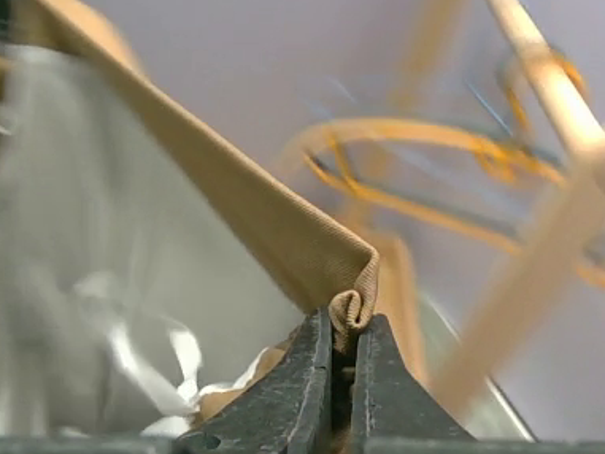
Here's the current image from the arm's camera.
Input: Give me the depth of point (78, 203). Roughly is fine.
Output: 0.27 meters from the camera.
Input: the camera and point (375, 237) more than 3 meters apart? Reply YES or NO.
Output: NO
Input: Estimate depth: point (451, 319). Roughly is fine.
Output: 1.06 meters.
Input: what depth is point (65, 223) at
Roughly is fine.
Output: It's roughly 0.27 meters from the lens.
Input: Of point (345, 281) and point (334, 19), which lies nearer to the camera?
Output: The closer one is point (345, 281).
